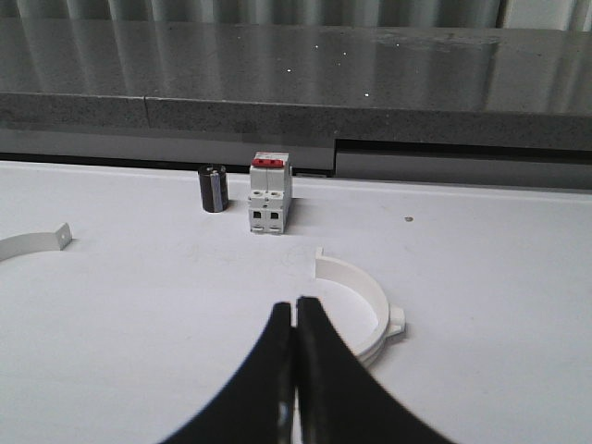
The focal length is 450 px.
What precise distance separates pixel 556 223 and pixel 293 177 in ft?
0.974

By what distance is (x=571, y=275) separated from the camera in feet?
1.336

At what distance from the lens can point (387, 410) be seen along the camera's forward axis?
0.068m

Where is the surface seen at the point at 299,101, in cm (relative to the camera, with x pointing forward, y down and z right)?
(53.2, -12.8, 0.7)

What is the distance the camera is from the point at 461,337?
34.3 cm

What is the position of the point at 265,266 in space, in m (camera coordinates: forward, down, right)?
(0.420, 0.051, -0.025)

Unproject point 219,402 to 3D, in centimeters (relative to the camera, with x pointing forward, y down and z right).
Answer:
(7.1, 3.0, -1.1)

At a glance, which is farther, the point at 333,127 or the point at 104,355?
the point at 333,127

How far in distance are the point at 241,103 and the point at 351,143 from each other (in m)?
0.144

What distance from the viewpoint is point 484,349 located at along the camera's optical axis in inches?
13.12

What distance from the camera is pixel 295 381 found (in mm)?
89

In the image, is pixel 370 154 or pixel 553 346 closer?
pixel 553 346

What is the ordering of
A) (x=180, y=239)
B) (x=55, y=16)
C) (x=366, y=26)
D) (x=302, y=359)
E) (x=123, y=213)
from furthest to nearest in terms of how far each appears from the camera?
(x=55, y=16)
(x=366, y=26)
(x=123, y=213)
(x=180, y=239)
(x=302, y=359)

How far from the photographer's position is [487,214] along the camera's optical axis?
0.498m

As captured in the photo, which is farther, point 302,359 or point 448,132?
point 448,132

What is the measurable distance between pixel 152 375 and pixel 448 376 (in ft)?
0.664

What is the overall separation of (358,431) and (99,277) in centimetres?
39.1

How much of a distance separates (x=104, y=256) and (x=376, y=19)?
0.888 metres

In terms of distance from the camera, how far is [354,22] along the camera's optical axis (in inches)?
42.54

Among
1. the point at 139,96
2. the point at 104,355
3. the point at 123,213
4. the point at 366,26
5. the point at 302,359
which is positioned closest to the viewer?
the point at 302,359

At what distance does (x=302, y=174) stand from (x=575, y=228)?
307mm

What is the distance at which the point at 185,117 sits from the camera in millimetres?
548

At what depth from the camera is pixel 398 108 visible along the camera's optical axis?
508mm
